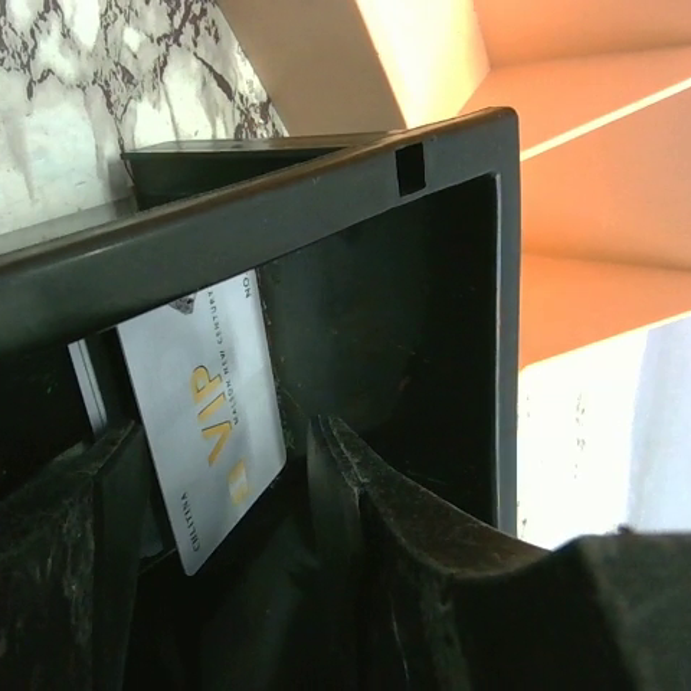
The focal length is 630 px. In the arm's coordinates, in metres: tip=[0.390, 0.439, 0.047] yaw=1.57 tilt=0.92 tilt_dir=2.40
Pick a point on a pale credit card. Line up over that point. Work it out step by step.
Pale credit card: at (197, 356)
Going straight down, the gripper lands at: (198, 413)
Gap right in the picture: about 0.001 m
Gap up in the picture: about 0.015 m
Picture right, in the arm's axes = (cos(yaw), sin(yaw)) = (cos(1.57), sin(1.57)) = (0.001, 1.000)
Picture up, in the arm's axes = (-sin(yaw), cos(yaw)) = (-1.000, 0.001)
Move = gap right * picture right + gap up * picture up = 0.001 * (0.001, 1.000) + 0.015 * (-1.000, 0.001) = (-0.015, 0.001) m
Goal = tip + move = (0.390, 0.439) + (-0.015, 0.001) = (0.375, 0.440) m
Length of the move = sqrt((-0.015)^2 + 0.001^2) = 0.015 m
Lined up before the move (within 0.02 m)? 0.015 < 0.02, so yes
